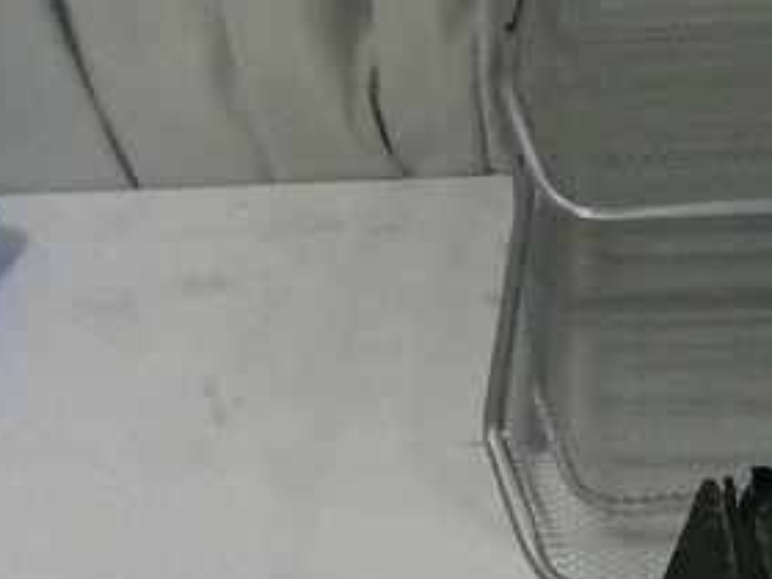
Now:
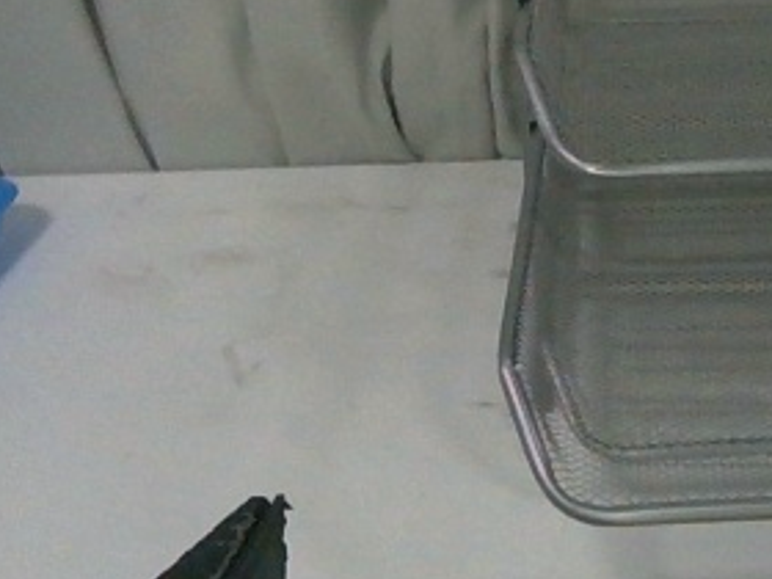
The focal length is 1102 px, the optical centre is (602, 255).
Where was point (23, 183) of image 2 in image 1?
out of view
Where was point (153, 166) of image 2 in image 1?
[133, 185]
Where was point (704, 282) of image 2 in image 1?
[704, 309]
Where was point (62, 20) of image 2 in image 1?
[35, 37]
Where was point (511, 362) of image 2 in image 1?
[498, 428]
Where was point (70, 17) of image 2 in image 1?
[43, 34]
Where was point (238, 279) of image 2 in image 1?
[220, 308]
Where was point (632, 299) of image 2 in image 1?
[629, 327]
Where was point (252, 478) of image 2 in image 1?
[232, 527]
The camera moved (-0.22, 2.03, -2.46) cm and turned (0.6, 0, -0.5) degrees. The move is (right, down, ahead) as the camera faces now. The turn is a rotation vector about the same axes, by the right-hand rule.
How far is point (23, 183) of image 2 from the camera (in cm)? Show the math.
In image 1: out of view, so can't triangulate
Estimated depth ≈ 76.0 cm
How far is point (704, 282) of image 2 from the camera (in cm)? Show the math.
In image 1: (704, 309)
Lens distortion: small
With the camera's turn undone = (704, 309) rotated by (-0.6, 0, 0.5) degrees = (704, 321)
Shift in y = 321 − 282 = 39 px
Pixels from centre = 321 − 255 = 66 px
Depth = (focal length × move down − pixels from centre × move ahead) / shift = (1102 × 2.03 − 66 × (-2.46)) / 39 = (2237.06 − (-162.36)) / 39 = 2399.42 / 39 = 61.5 cm
